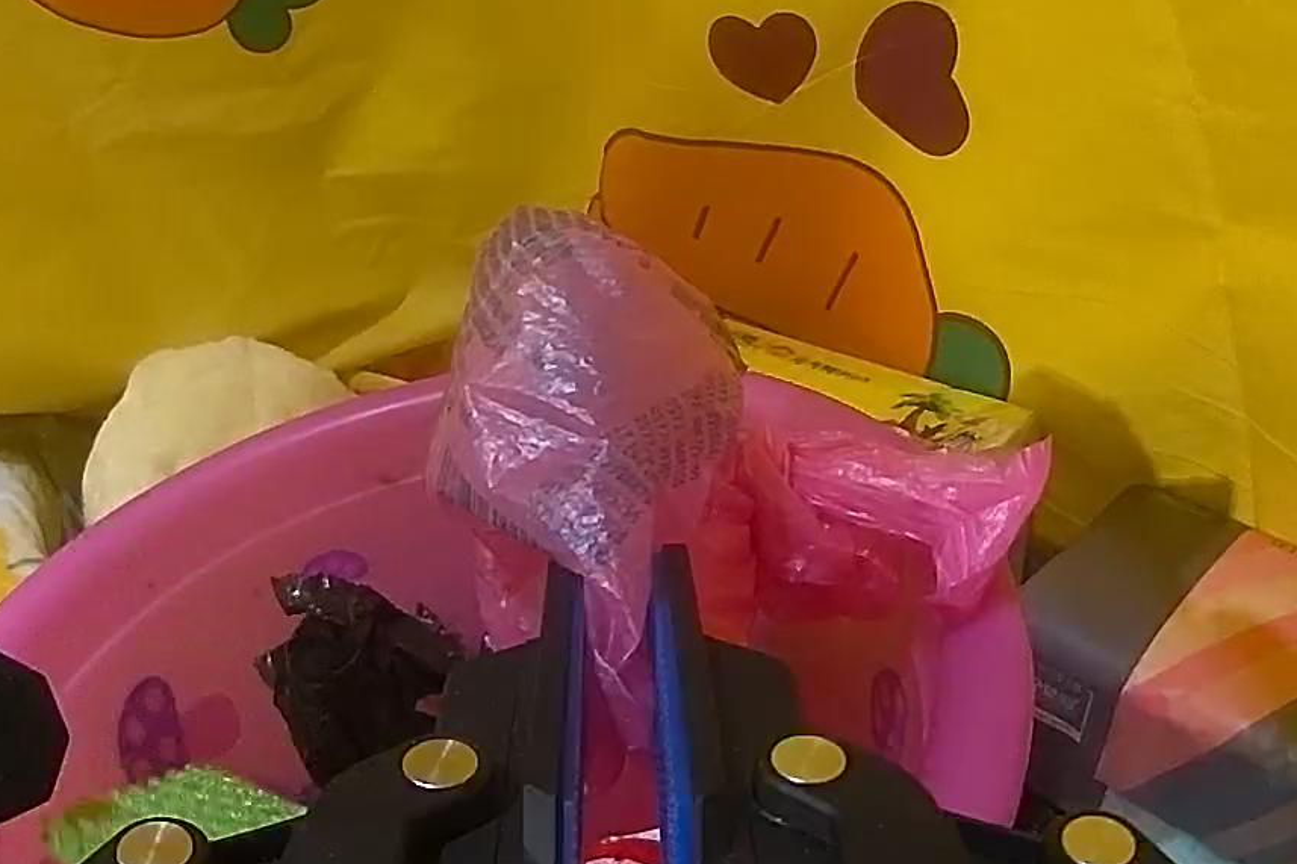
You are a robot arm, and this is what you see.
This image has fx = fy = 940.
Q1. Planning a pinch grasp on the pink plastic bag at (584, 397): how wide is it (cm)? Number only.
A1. 4

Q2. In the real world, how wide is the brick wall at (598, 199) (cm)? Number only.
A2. no brick wall in view

